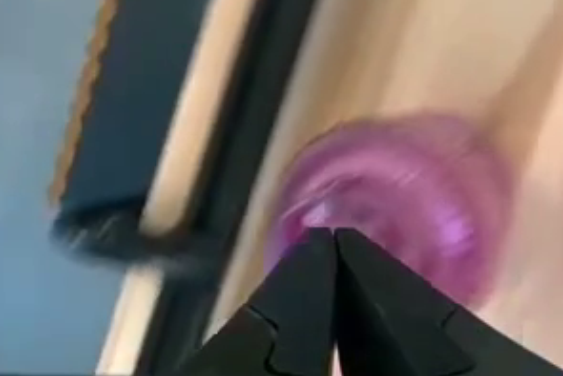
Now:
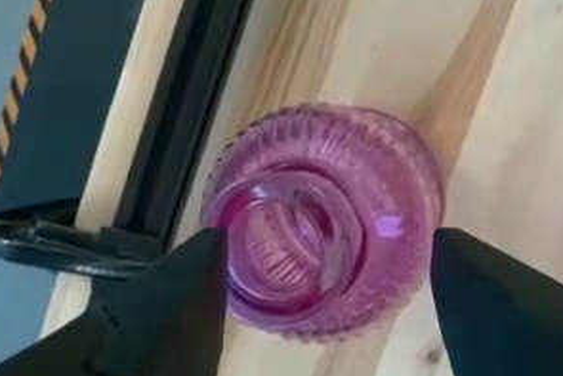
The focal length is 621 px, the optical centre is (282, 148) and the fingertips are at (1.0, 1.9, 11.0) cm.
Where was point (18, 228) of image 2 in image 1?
[93, 221]
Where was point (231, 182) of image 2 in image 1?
[295, 197]
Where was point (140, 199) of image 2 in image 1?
[205, 200]
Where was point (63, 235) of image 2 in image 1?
[134, 231]
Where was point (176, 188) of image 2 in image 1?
[242, 189]
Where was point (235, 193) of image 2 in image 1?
[303, 210]
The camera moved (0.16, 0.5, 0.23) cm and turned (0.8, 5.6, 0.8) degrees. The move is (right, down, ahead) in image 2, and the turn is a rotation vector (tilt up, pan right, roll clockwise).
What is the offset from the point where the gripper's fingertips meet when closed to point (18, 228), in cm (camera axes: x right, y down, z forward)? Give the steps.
Same point in image 1: (93, 221)
Lens distortion: small
With the camera's turn undone = (93, 221) rotated by (-0.8, -5.6, -0.8) degrees = (25, 236)
Shift in y = 236 − 228 = 8 px, too small to triangulate
Depth ≈ 24.4 cm
Right of the camera = (x − centre x) × depth / focal length = (18 − 282) × 24.4 / 621 = -10.4 cm
Down from the camera = (y − centre y) × depth / focal length = (228 − 148) × 24.4 / 621 = 3.1 cm
From the fingertips = (right, down, depth) − fingertips = (-10.4, 3.1, 24.4) − (1.0, 1.9, 11.0) = (-11.4, 1.2, 13.4) cm
Between the fingers? no
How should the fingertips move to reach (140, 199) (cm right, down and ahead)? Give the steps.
Same point in image 1: (205, 200)
Lens distortion: small, but the parallax is too slight for a reliable depth
Depth ≈ 24.6 cm
Right of the camera = (x − centre x) × depth / focal length = (140 − 282) × 24.6 / 621 = -5.6 cm
Down from the camera = (y − centre y) × depth / focal length = (199 − 148) × 24.6 / 621 = 2.0 cm
From the fingertips = (right, down, depth) − fingertips = (-5.6, 2.0, 24.6) − (1.0, 1.9, 11.0) = (-6.6, 0.1, 13.6) cm
Between the fingers? no
